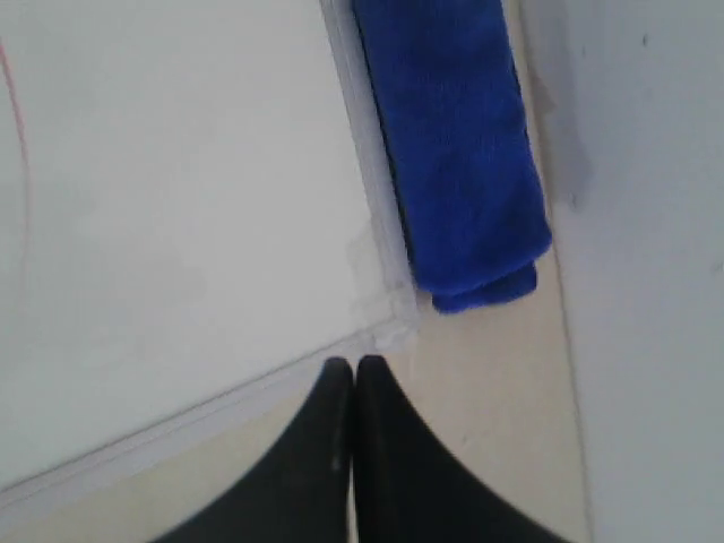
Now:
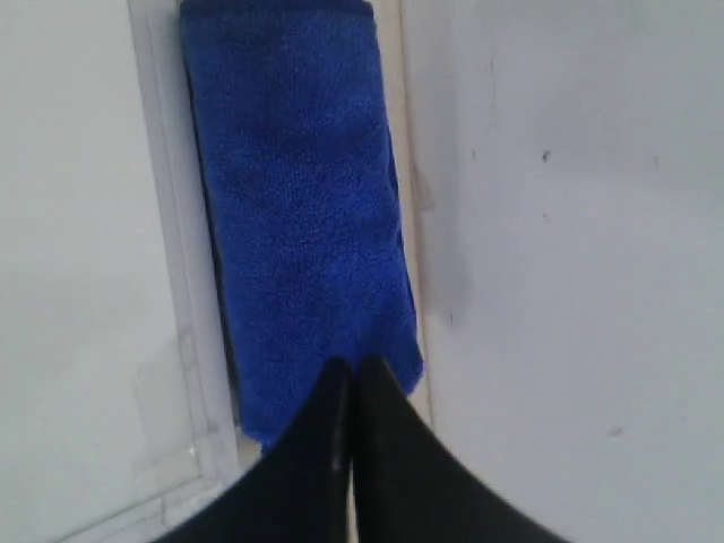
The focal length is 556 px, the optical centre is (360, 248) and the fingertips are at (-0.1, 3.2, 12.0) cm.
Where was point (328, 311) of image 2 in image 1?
[475, 191]
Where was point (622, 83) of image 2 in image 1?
out of view
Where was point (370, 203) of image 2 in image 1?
[500, 103]
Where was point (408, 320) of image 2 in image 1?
[538, 198]
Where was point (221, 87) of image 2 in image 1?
[384, 29]
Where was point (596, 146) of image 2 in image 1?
[686, 22]
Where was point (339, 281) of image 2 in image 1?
[482, 167]
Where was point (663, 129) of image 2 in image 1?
out of view
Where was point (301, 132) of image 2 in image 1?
[445, 55]
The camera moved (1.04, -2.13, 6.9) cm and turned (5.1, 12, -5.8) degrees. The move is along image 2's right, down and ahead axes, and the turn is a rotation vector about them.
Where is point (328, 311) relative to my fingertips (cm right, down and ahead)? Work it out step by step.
Same point in image 1: (475, 191)
Lens distortion: small
Corrected for the turn = (475, 191) rotated by (-5.1, -12, 5.8) degrees = (359, 247)
Parallax in y = 247 − 311 = -64 px
Pixels from centre = 247 − 248 = -1 px
Depth = (focal length × move down − pixels from centre × move ahead) / parallax = (556 × (-2.13) − (-1) × 6.9) / (-64) = (-1184.28 − (-6.9)) / (-64) = -1177.38 / (-64) = 18.4 cm
Right of the camera = (x − centre x) × depth / focal length = (328 − 360) × 18.4 / 556 = -1.1 cm
Down from the camera = (y − centre y) × depth / focal length = (311 − 248) × 18.4 / 556 = 2.1 cm
Offset = (right, down, depth) − fingertips = (-1.1, 2.1, 18.4) − (-0.1, 3.2, 12.0) = (-1.0, -1.1, 6.4) cm
Would closing now pinch that exact spot? no
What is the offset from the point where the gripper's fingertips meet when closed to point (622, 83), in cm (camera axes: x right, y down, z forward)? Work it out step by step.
Same point in image 1: out of view, so can't triangulate
Depth ≈ 16.5 cm
Right of the camera = (x − centre x) × depth / focal length = (622 − 360) × 16.5 / 556 = 7.8 cm
Down from the camera = (y − centre y) × depth / focal length = (83 − 248) × 16.5 / 556 = -4.9 cm
Offset = (right, down, depth) − fingertips = (7.8, -4.9, 16.5) − (-0.1, 3.2, 12.0) = (7.9, -8.1, 4.5) cm
Would closing now pinch that exact spot? no
